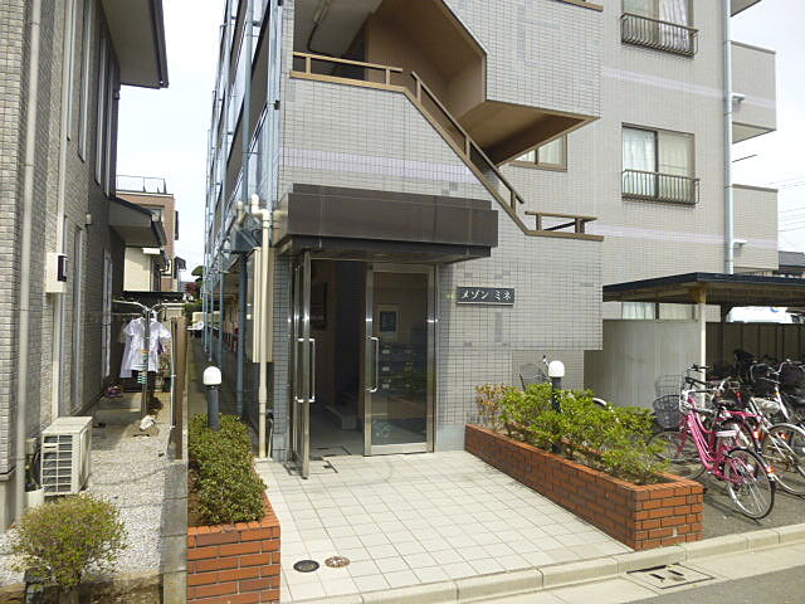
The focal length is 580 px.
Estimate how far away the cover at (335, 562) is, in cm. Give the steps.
Endpoints: (324, 562), (350, 562)
Physical size: about 16.6 cm
Size in pixels = 350 - 324 = 26 px
Depth = focal length * physical size / size in pixels = 580 * 16.6 / 26 = 370.3 cm
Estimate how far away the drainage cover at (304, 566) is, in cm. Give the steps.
Endpoints: (293, 566), (319, 566)
Physical size: about 16.8 cm
Size in pixels = 319 - 293 = 26 px
Depth = focal length * physical size / size in pixels = 580 * 16.8 / 26 = 374.8 cm
